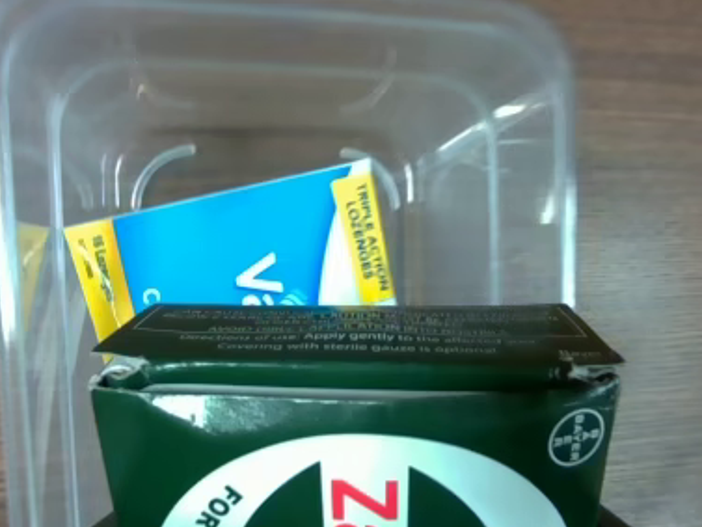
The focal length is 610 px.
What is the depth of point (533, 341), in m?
0.075
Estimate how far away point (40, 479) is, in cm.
22.1
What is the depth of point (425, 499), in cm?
7.1
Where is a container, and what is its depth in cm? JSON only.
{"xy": [177, 86], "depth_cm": 22.2}
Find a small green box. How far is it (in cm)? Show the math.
Position in the image: (356, 449)
Edges: (108, 474), (602, 474)
Apparent size = 602 − 108 = 494 px
Physical size ≈ 5.9 cm
Distance = focal length × physical size ÷ apparent size = 610 × 5.9 ÷ 494 = 7.3 cm
